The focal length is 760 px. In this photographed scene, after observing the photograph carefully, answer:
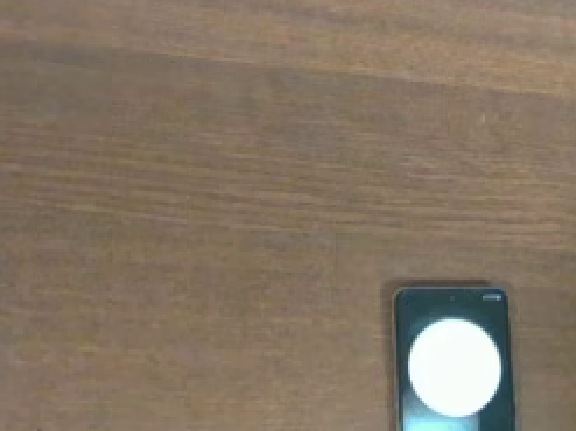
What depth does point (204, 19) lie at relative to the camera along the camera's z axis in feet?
1.61

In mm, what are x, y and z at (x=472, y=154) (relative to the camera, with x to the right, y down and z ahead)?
(119, -39, 479)

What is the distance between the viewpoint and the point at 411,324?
440 mm

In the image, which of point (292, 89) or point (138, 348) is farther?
point (292, 89)

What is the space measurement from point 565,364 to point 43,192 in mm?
323

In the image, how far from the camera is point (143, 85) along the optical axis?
1.560 ft

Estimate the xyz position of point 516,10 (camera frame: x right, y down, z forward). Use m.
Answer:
(0.158, -0.142, 0.512)

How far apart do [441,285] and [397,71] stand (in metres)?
0.14

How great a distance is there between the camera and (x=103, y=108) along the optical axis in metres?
0.47

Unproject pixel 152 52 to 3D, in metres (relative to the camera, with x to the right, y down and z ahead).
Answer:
(-0.079, -0.098, 0.482)

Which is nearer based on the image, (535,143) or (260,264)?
(260,264)

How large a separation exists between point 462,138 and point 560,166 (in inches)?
2.71

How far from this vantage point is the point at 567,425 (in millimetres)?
434

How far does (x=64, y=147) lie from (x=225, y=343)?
0.14m

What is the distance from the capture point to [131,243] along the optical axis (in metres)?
0.45

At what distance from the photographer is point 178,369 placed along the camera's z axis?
0.43 m

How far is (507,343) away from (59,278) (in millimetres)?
259

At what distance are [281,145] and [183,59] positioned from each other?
0.260ft

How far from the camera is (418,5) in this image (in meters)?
0.51

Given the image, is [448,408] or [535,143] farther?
[535,143]

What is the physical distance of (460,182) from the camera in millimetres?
473
